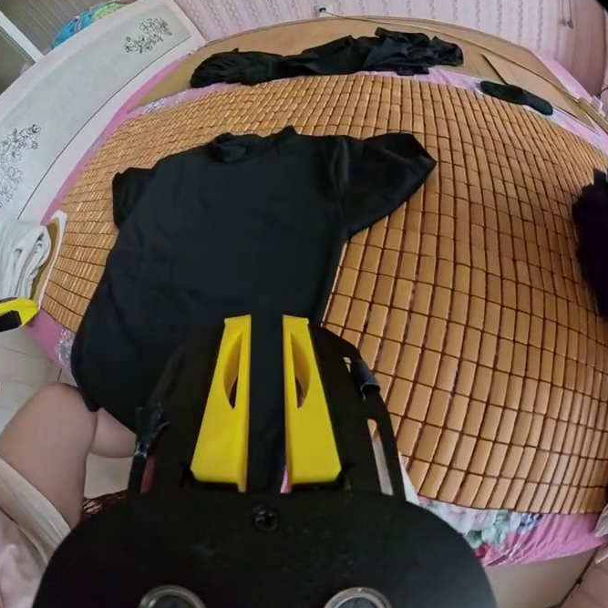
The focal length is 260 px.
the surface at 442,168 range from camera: 15.5 inches.
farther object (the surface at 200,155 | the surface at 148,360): The surface at 200,155.
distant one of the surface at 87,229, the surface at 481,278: The surface at 87,229.
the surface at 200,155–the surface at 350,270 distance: 18.3 inches.
